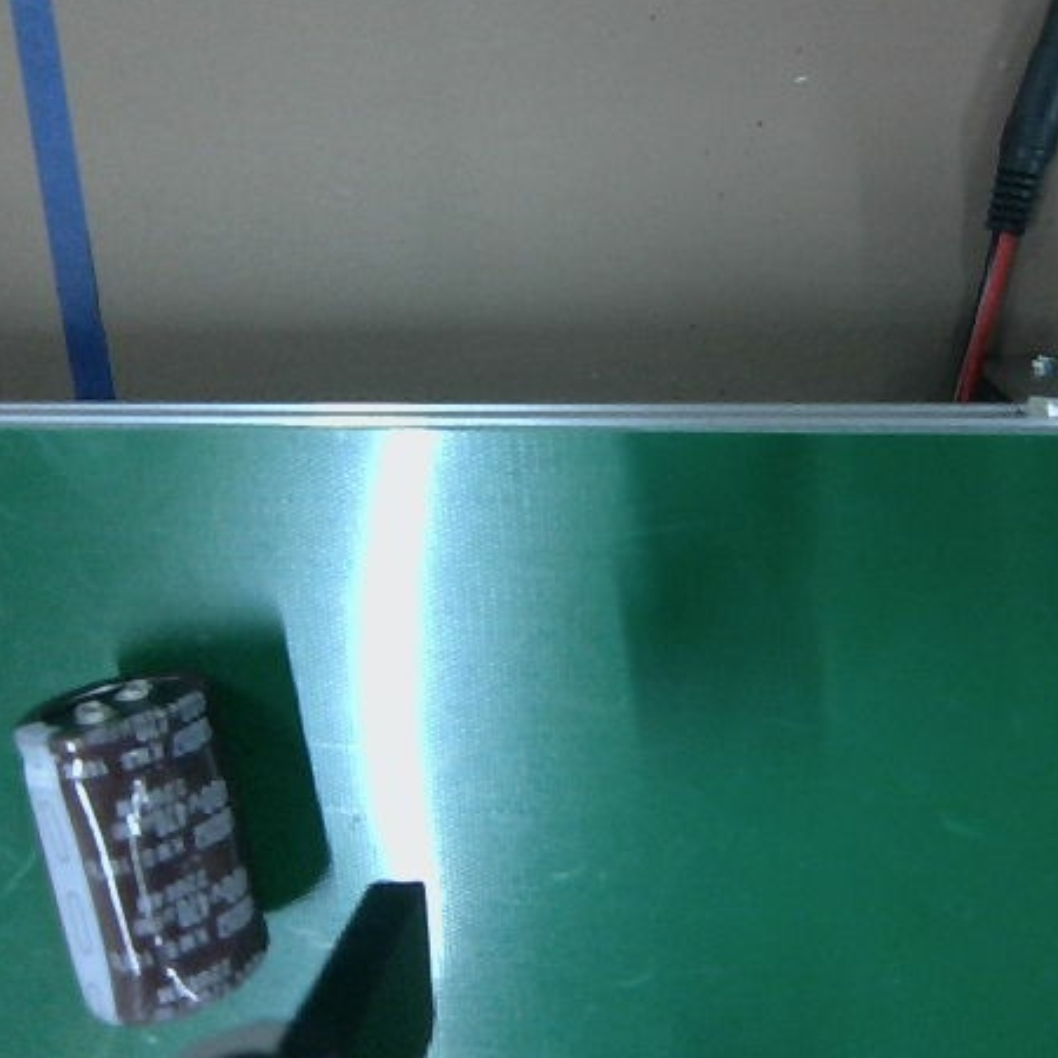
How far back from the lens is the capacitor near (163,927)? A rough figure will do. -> About 18 cm.
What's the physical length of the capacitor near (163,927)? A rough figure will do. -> About 6 cm.
